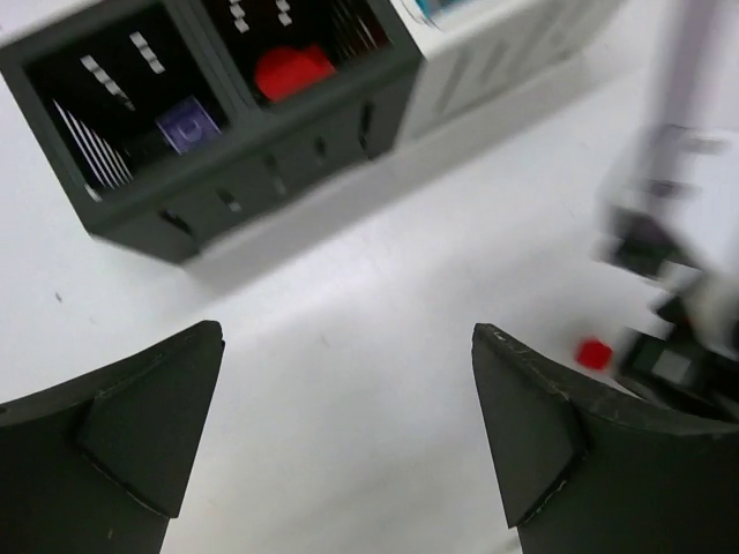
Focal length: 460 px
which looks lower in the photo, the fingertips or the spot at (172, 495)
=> the spot at (172, 495)
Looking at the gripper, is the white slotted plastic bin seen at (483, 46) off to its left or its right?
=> right
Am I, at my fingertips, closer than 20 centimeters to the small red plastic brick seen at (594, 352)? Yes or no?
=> no
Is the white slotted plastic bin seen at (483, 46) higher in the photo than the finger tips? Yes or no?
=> yes
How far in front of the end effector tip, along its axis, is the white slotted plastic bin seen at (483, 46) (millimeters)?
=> 187 millimeters
